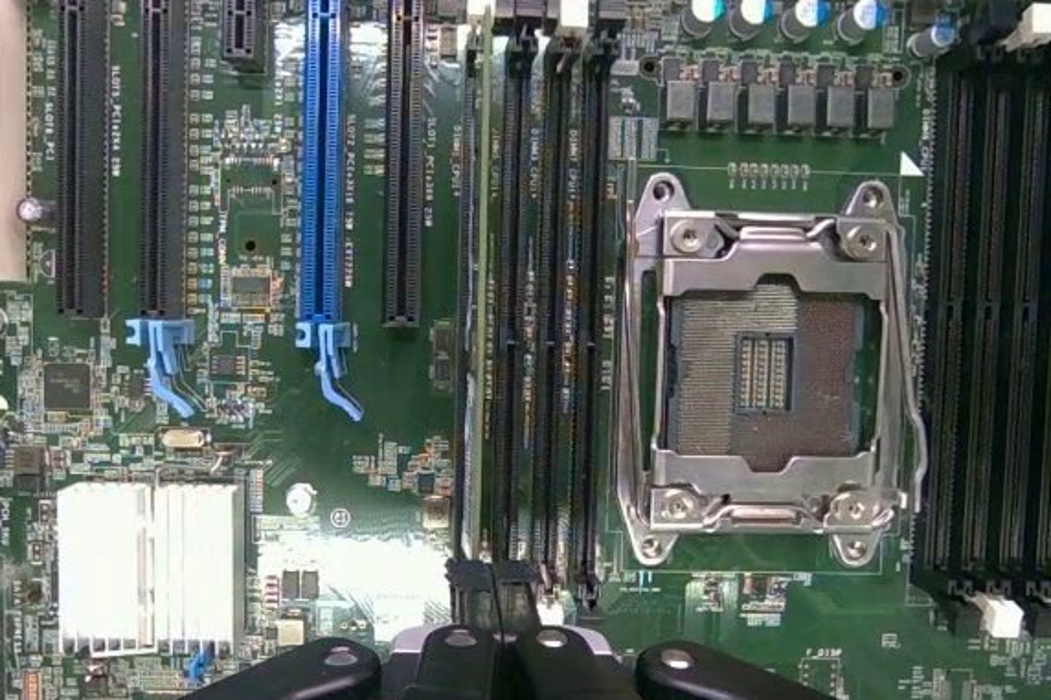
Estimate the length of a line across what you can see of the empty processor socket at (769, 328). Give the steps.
Actual span: about 8.3 cm
Edges: (768, 531), (771, 213)
Span in pixels = sqrt((771 - 768)^2 + (531 - 213)^2) = 318 px
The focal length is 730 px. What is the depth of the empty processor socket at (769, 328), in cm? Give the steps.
Distance from the camera = focal length * actual span / span in pixels = 730 * 8.3 / 318 = 19.1 cm
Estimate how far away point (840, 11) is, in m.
0.189
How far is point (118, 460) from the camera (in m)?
0.189
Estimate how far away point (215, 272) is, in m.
0.188
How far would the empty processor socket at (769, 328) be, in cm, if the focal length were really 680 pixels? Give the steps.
Distance from the camera = focal length * actual span / span in pixels = 680 * 8.3 / 318 = 17.7 cm
